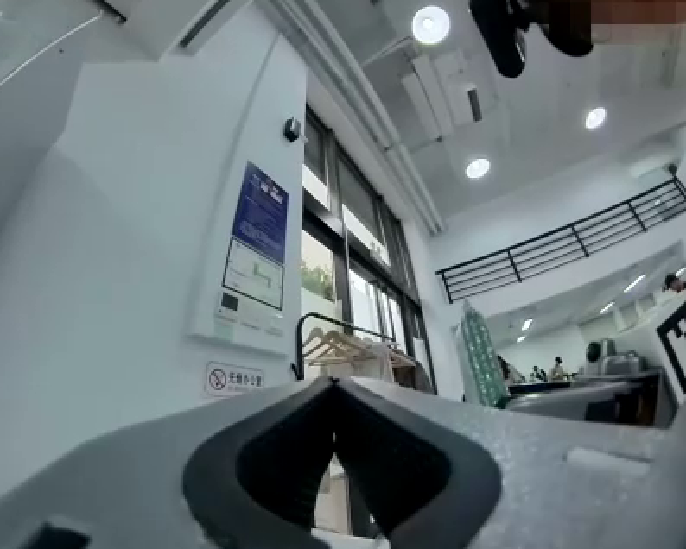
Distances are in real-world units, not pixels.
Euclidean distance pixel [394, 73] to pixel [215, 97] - 12ft
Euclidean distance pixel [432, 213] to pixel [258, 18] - 17ft
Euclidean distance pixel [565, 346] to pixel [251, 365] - 22ft
